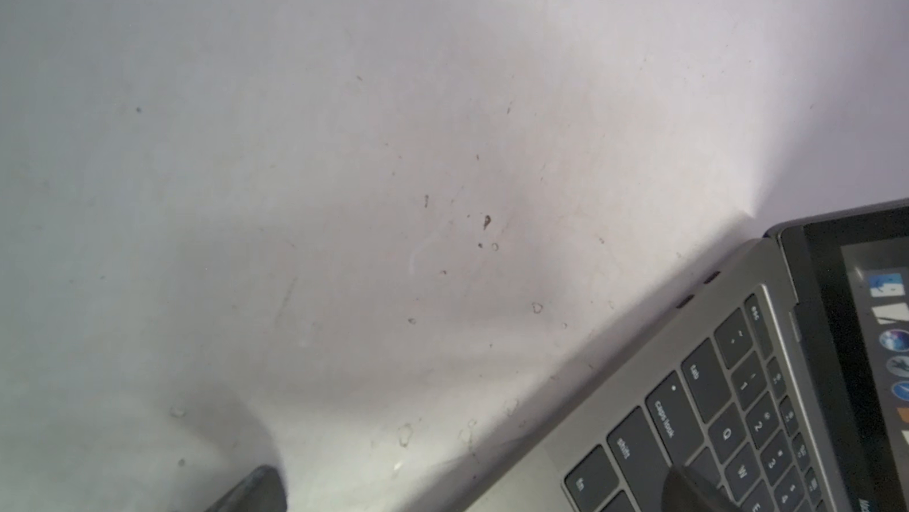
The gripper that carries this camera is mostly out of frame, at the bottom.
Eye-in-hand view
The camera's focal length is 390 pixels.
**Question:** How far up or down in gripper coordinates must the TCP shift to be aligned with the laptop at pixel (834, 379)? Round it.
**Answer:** 2 cm down

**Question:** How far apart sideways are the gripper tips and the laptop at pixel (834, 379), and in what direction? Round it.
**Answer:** 15 cm to the right

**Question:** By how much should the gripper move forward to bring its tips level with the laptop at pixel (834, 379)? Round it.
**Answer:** 6 cm

